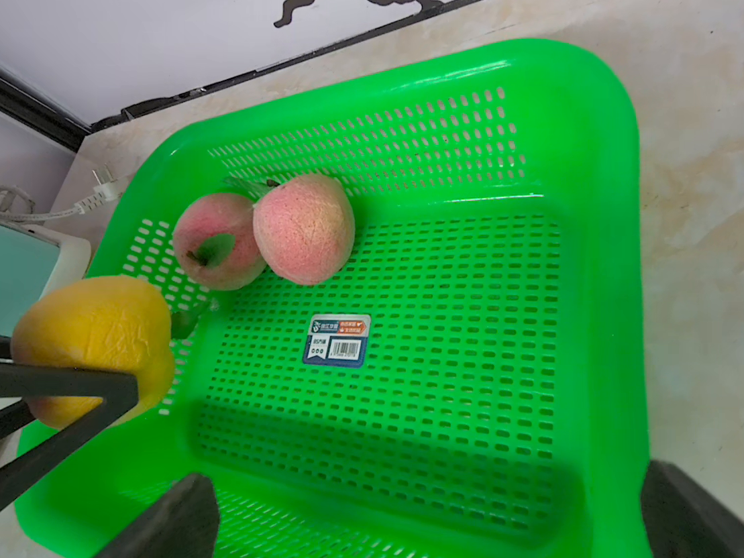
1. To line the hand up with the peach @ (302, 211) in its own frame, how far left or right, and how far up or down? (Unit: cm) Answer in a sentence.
The sideways and vertical offset from the gripper's axis to the peach @ (302, 211) is 8.9 cm to the left and 3.4 cm down.
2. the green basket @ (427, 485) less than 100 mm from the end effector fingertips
no
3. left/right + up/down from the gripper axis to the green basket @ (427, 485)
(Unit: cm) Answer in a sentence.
The in-plane displacement from the gripper axis to the green basket @ (427, 485) amounts to 0.2 cm to the left and 15.0 cm down.
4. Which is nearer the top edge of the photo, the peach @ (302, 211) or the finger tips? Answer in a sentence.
The peach @ (302, 211) is closer to the top edge than the finger tips.
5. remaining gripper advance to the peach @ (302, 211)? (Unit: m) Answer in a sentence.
The along-axis distance from the fingertips to the peach @ (302, 211) works out to 0.221 m.
